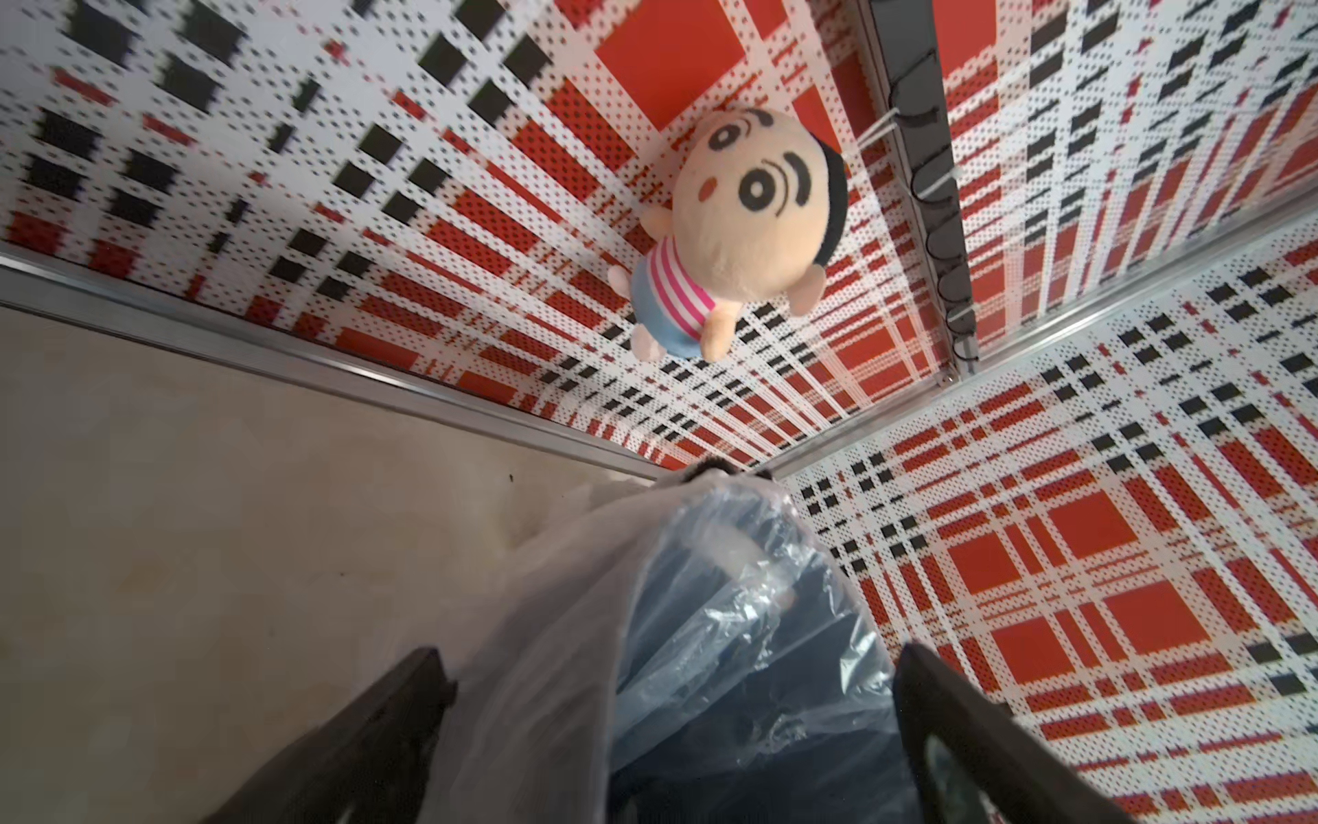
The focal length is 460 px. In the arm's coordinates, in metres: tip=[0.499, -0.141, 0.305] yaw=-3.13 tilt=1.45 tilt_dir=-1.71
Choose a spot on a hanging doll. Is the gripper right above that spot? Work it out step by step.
Hanging doll: pixel (749, 228)
Where the gripper would land: below the picture
Offset right in the picture ≈ 0.027 m
Offset up in the picture ≈ 0.232 m
Picture right, in the arm's axes = (cos(yaw), sin(yaw)) = (cos(-3.13), sin(-3.13)) = (-1.000, -0.012)
Picture up, in the arm's axes = (-sin(yaw), cos(yaw)) = (0.012, -1.000)
Move = offset right × picture right + offset up × picture up = 0.027 × (-1.000, -0.012) + 0.232 × (0.012, -1.000) = (-0.024, -0.232) m
New position = tip + move = (0.499, -0.141) + (-0.024, -0.232) = (0.475, -0.373) m
Distance to move = √((-0.024)² + (-0.232)²) = 0.233 m
Lined up (within 0.02 m)? 0.233 ≥ 0.02, so no
